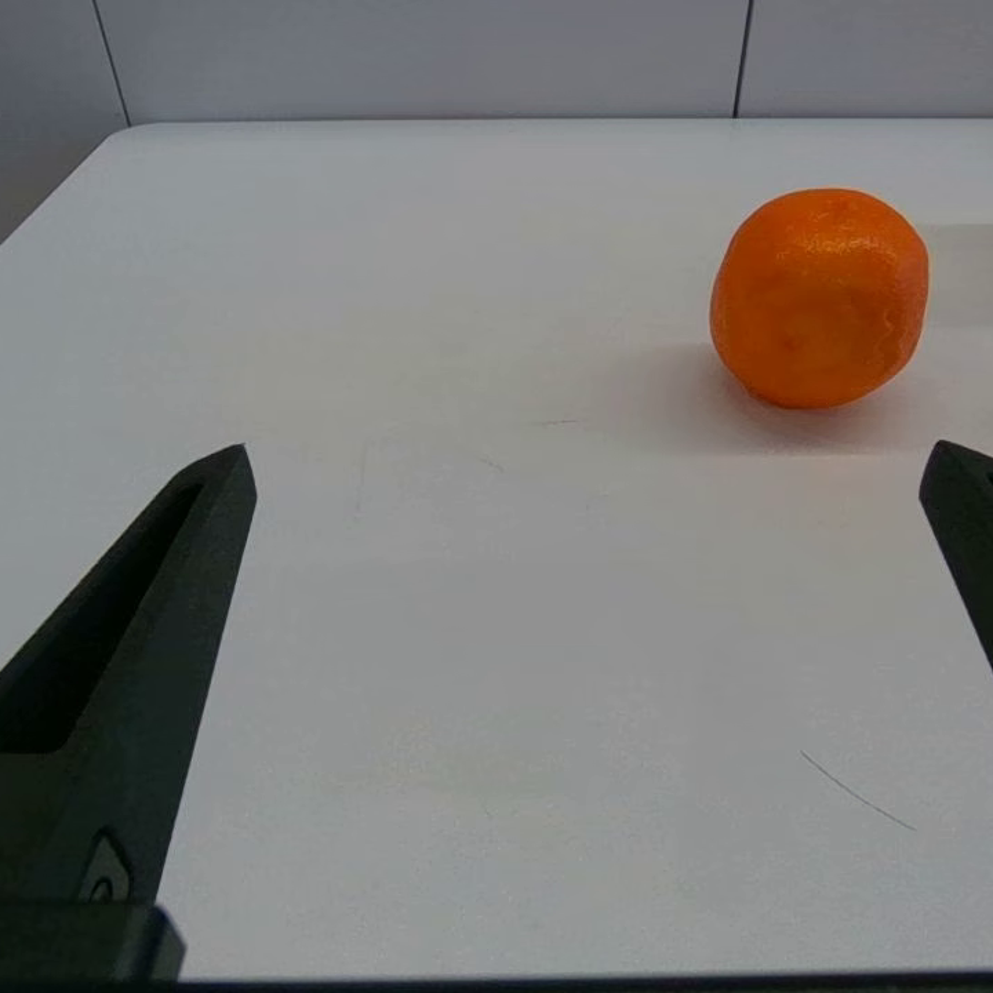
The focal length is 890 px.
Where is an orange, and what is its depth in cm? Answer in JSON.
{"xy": [824, 277], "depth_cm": 28.8}
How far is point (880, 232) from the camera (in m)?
0.293
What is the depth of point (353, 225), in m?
0.466
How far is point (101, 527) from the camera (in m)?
0.292
